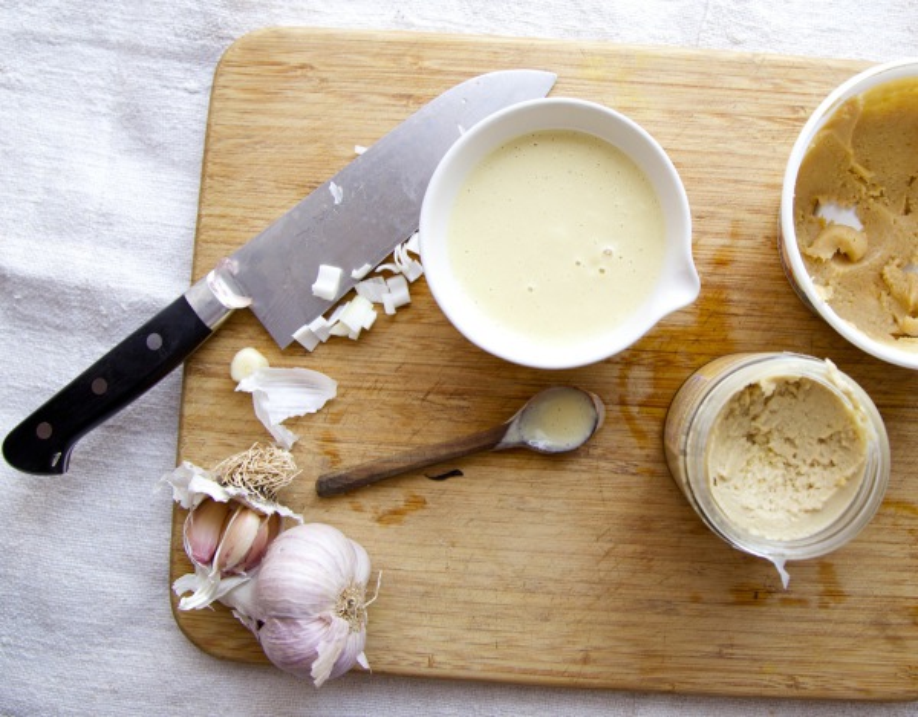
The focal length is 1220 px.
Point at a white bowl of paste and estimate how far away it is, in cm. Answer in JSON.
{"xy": [556, 233], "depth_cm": 50.2}
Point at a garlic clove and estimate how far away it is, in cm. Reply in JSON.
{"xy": [237, 540], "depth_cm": 51.9}
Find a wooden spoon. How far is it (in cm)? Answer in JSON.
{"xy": [520, 431], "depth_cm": 53.1}
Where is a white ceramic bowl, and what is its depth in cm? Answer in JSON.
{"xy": [605, 129], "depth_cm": 50.3}
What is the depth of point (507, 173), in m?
0.510
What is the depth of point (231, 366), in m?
0.537
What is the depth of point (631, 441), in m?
0.537
